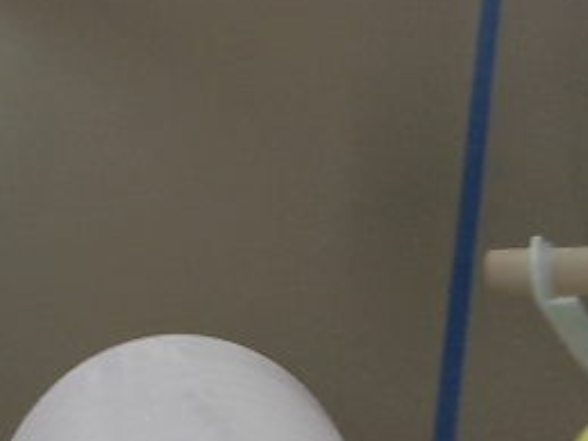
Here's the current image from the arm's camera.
Farther one, the spot at pixel (450, 439) or the spot at pixel (157, 207)?

The spot at pixel (157, 207).

Farther one, the spot at pixel (57, 153) or the spot at pixel (446, 296)?

The spot at pixel (57, 153).

So how far away from us is the spot at pixel (427, 12) in this picture?

0.571 m.

How much distance separates the camera from the spot at pixel (26, 358)?

0.595 m.

depth from camera for the spot at pixel (198, 53)

0.624 m.

